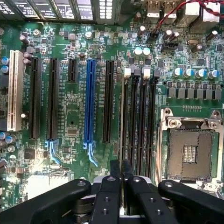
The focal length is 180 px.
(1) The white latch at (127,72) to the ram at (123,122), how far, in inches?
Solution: 2.1 inches.
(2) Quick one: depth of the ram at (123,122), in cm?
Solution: 20.4 centimetres.
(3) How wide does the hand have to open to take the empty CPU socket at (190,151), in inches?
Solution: 1.9 inches.
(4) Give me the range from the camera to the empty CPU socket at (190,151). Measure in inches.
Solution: 8.2 inches.
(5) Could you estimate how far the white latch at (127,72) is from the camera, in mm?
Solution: 187 millimetres.
